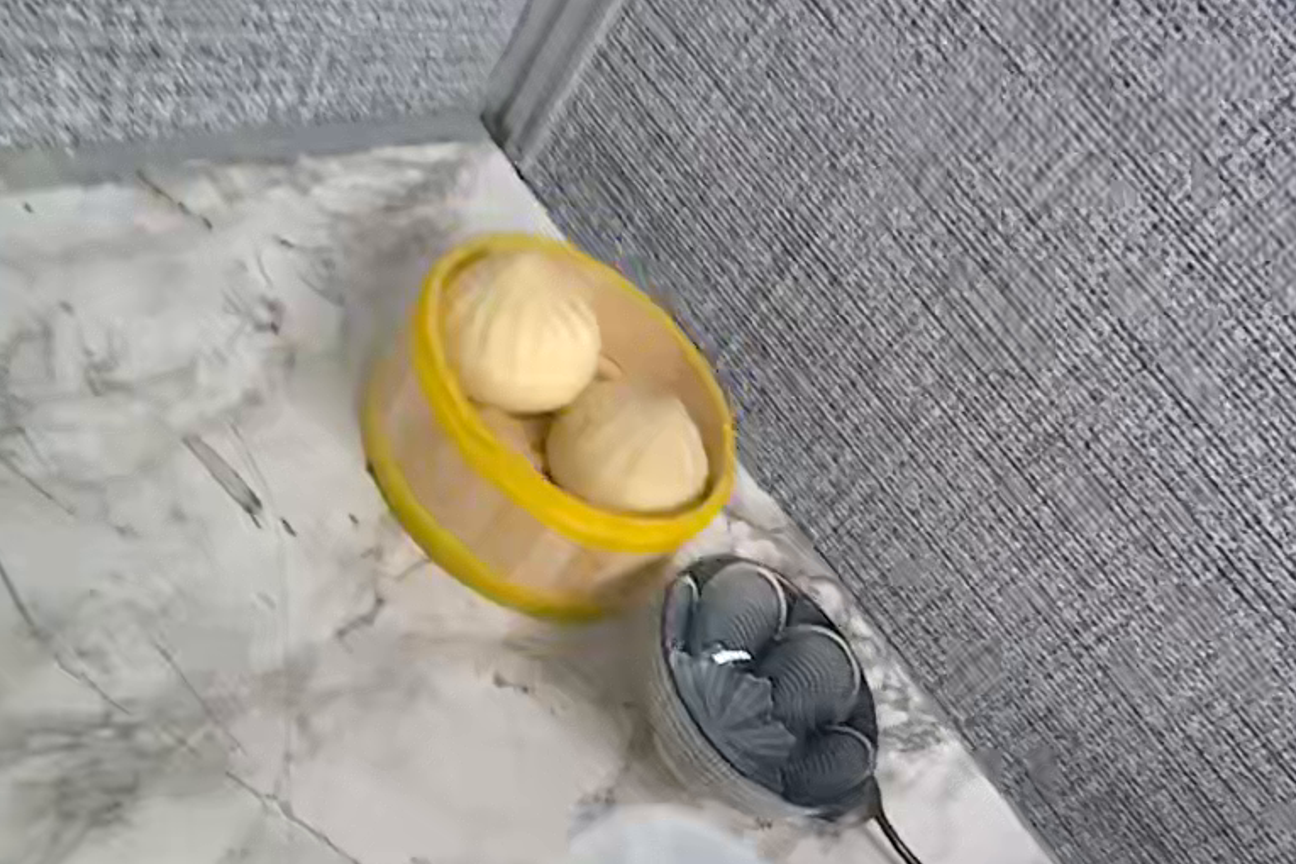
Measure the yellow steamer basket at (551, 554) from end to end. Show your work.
Actual size ~ 14.4 cm
Endpoints: (407, 322), (686, 543)
Size in the image = sqrt((686 - 407)**2 + (543 - 322)**2) = 356 px
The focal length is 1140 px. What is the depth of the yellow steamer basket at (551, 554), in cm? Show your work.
Distance from the camera = focal length * actual size / size in the image = 1140 * 14.4 / 356 = 46.1 cm
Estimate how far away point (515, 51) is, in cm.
71.8
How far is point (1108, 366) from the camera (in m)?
0.586
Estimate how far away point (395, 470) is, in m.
0.475
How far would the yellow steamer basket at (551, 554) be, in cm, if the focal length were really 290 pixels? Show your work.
Distance from the camera = focal length * actual size / size in the image = 290 * 14.4 / 356 = 11.7 cm
